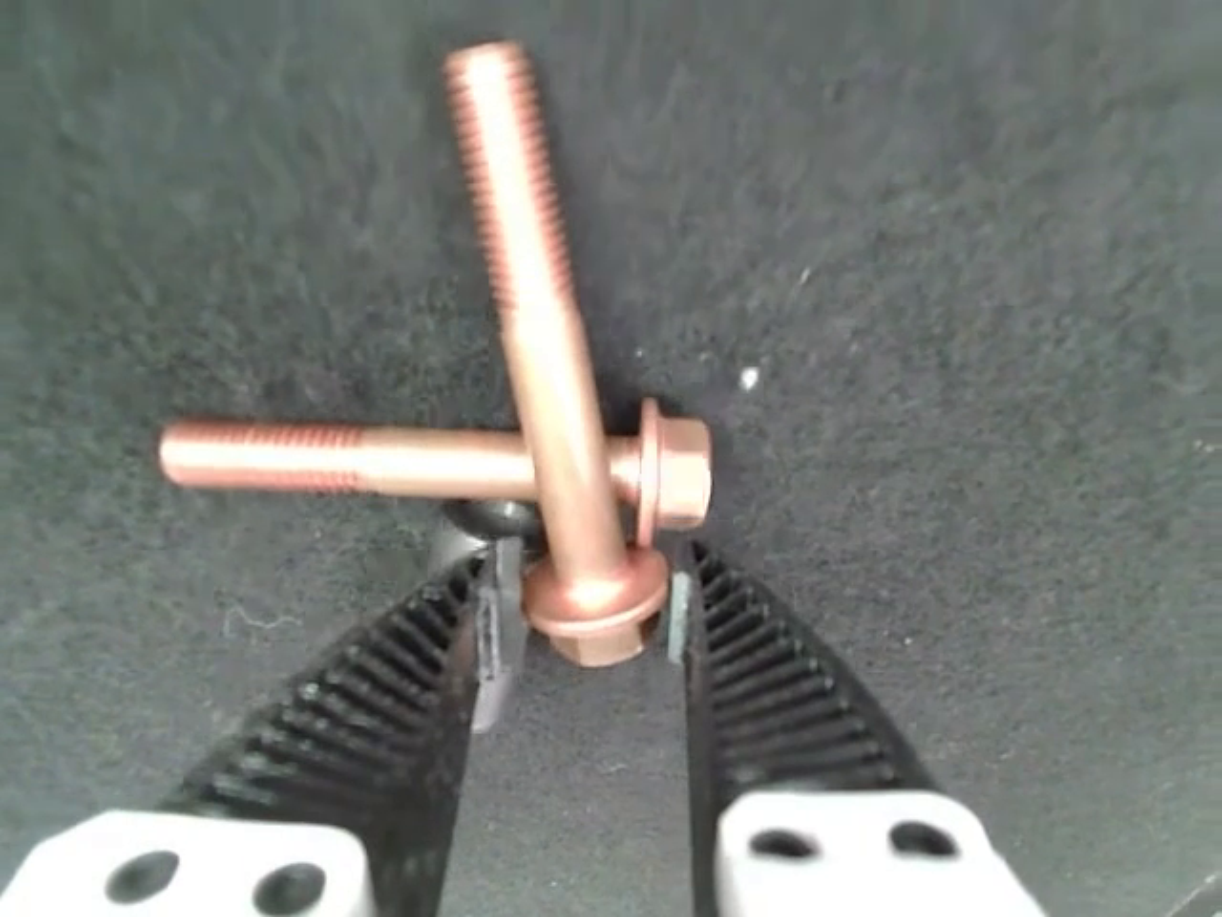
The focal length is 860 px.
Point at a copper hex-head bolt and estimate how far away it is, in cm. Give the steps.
Location: (592, 597)
Endpoints: (516, 45), (607, 663)
Size in the image = sqrt((607 - 516)**2 + (663 - 45)**2) = 625 px
Actual size ~ 8.1 cm
Depth = focal length * actual size / size in the image = 860 * 8.1 / 625 = 11.1 cm
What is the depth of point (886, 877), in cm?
7.4
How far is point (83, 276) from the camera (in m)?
0.121
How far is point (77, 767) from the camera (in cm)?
16.7
